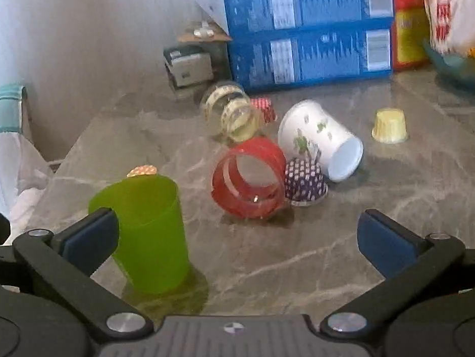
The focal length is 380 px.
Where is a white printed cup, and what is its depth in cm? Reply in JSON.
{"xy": [309, 133], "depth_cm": 40.6}
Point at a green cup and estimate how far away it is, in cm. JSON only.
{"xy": [152, 249], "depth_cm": 26.4}
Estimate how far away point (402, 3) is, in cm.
65.7
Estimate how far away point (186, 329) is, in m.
0.056
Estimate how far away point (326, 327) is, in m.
0.056
